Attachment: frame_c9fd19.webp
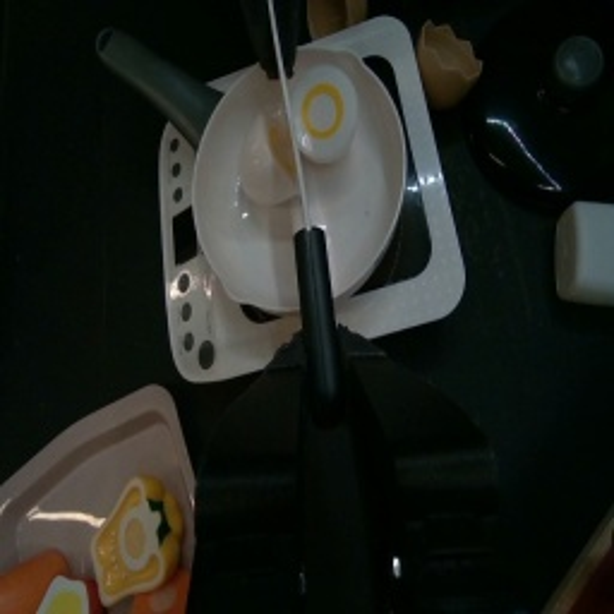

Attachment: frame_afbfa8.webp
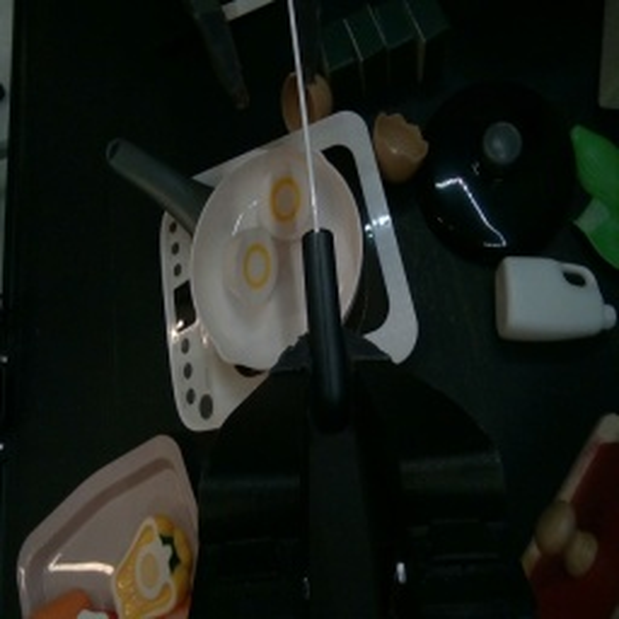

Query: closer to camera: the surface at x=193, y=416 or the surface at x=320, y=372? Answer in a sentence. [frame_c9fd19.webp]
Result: Of the surface at x=193, y=416 and the surface at x=320, y=372, nearest the camera position is the surface at x=320, y=372.
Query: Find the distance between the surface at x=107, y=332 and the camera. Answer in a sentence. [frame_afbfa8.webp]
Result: Seen from the camera, the surface at x=107, y=332 lies at a depth of 32.2 centimeters.
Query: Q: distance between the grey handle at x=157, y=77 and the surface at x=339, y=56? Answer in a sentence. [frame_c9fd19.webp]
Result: Taking depth into account, the grey handle at x=157, y=77 and the surface at x=339, y=56 are 10.4 centimeters apart.
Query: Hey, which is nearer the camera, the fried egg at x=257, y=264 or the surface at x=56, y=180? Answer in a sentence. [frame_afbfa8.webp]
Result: Of the fried egg at x=257, y=264 and the surface at x=56, y=180, the one in front from the camera's view is the fried egg at x=257, y=264.
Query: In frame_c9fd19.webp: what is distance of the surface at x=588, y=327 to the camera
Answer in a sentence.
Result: From where the picture was taken, the surface at x=588, y=327 is about 21.0 centimeters away.
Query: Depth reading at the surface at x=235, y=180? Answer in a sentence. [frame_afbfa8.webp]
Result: From where the picture was taken, the surface at x=235, y=180 is about 25.7 centimeters away.
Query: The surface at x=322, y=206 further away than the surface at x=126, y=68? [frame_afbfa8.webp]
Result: no
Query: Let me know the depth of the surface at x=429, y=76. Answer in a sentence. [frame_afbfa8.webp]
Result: The range from the camera to the surface at x=429, y=76 is 31.2 centimeters.
